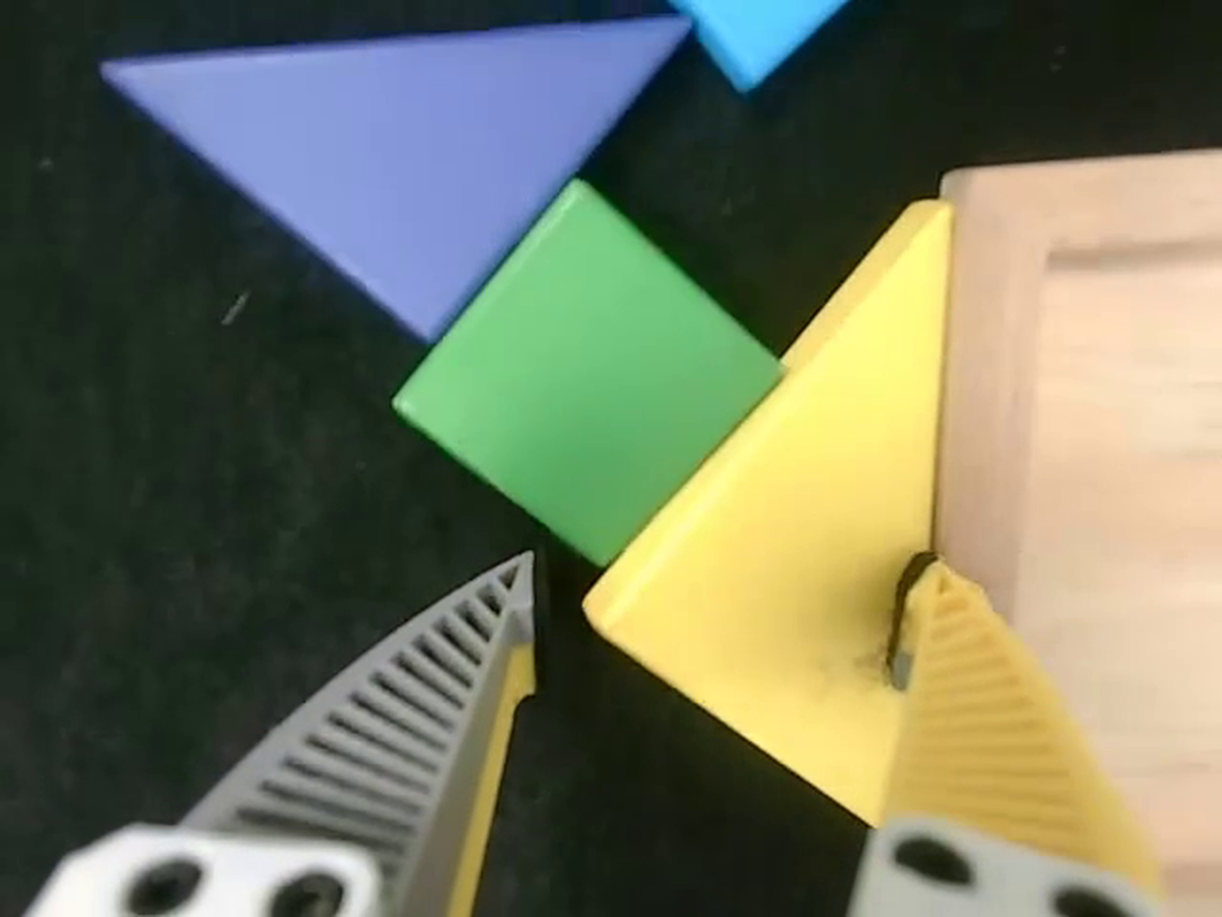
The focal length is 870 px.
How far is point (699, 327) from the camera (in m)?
0.10
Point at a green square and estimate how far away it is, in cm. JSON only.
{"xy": [583, 373], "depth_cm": 10.2}
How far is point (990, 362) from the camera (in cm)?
10.7
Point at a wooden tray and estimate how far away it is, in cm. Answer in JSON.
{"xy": [978, 383], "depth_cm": 10.8}
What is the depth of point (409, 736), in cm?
9.0
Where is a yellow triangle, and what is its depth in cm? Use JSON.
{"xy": [821, 518], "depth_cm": 11.1}
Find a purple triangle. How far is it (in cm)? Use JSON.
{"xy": [422, 144], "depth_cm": 9.7}
